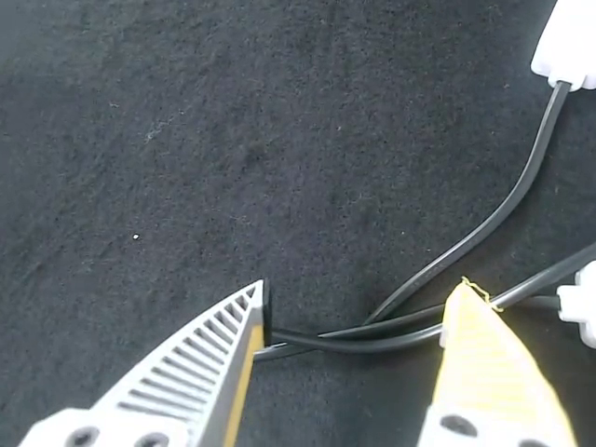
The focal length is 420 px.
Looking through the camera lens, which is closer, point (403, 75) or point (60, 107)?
point (403, 75)

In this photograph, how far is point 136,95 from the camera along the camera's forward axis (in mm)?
217

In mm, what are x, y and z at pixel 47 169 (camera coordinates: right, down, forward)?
(-120, -25, 214)

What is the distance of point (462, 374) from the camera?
90 mm

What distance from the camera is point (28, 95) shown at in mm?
230

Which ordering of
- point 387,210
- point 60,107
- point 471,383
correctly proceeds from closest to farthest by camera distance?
point 471,383 → point 387,210 → point 60,107

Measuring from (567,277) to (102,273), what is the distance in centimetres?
18.9

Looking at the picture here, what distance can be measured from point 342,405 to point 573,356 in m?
0.08

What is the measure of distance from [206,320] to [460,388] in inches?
2.34

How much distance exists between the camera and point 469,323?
0.11 meters

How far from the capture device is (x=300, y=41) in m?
0.21

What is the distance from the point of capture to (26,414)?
0.18 m

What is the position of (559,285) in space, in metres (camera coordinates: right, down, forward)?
(0.099, 0.024, 0.155)

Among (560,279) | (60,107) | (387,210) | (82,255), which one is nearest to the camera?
(560,279)

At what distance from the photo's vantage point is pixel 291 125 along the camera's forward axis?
0.20 metres

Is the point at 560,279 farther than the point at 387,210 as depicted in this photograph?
No

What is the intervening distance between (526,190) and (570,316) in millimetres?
51

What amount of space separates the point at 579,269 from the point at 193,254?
0.15m

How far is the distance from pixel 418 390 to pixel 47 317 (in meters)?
0.16

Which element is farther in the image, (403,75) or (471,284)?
(403,75)

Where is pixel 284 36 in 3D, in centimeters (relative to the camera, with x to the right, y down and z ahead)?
(-0.2, -9.0, 21.0)

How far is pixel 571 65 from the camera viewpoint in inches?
6.53

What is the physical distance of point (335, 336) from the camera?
0.16m
